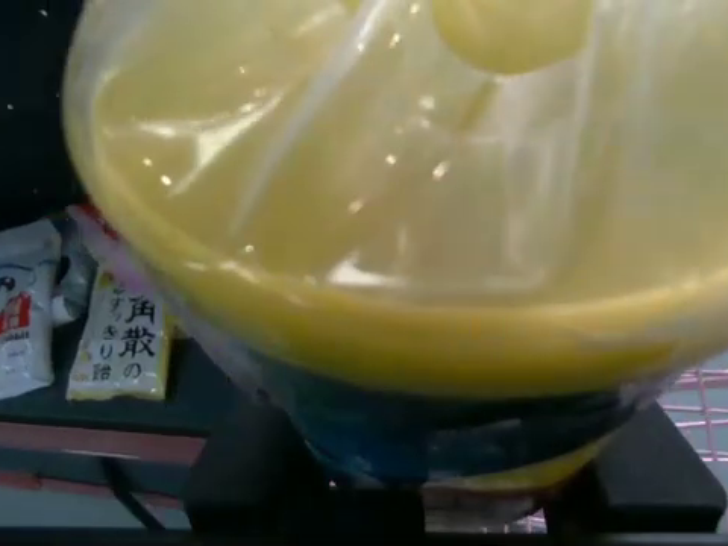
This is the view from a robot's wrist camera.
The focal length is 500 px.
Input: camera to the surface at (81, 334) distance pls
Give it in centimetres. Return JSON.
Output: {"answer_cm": 58.8}
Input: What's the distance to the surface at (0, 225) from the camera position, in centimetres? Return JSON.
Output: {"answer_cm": 78.3}
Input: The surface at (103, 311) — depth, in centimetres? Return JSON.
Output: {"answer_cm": 55.4}
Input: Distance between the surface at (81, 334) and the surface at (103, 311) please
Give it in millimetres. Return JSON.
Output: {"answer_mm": 62}
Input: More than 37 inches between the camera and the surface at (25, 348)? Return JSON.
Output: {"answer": false}
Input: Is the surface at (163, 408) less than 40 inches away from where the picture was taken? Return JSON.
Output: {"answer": true}
